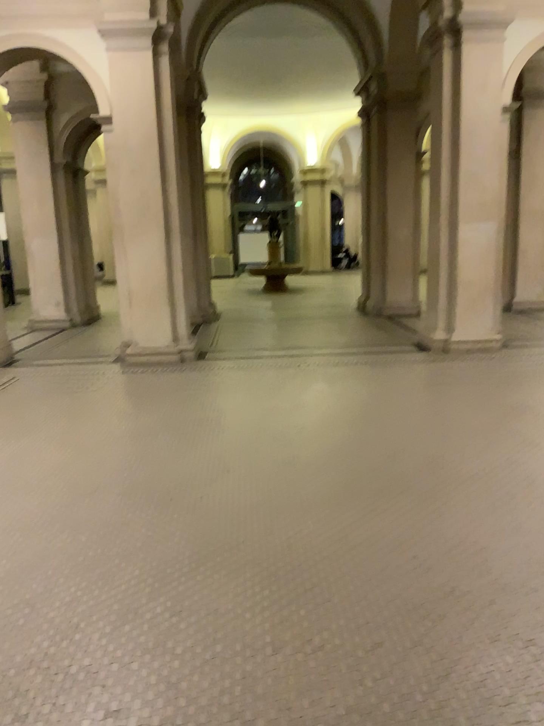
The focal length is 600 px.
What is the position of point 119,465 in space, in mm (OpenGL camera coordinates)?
(-1104, -800, -4371)

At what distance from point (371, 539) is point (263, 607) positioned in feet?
2.70

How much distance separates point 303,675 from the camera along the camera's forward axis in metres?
2.22

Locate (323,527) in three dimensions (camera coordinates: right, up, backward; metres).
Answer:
(0.29, -0.96, -3.36)

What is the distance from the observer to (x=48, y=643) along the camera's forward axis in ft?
7.99

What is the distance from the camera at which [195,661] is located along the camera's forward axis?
2311mm

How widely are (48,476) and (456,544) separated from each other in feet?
9.01

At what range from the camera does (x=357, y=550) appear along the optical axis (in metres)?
3.10

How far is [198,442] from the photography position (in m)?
4.78

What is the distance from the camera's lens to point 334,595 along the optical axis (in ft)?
8.87

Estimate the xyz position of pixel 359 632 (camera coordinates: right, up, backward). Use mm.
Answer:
(362, -1127, -2445)

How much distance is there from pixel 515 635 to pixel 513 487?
154cm

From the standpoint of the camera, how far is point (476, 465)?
4.21m

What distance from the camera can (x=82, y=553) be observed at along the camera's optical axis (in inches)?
124

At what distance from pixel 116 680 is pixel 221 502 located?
5.13 feet

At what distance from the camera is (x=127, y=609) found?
2.64 metres
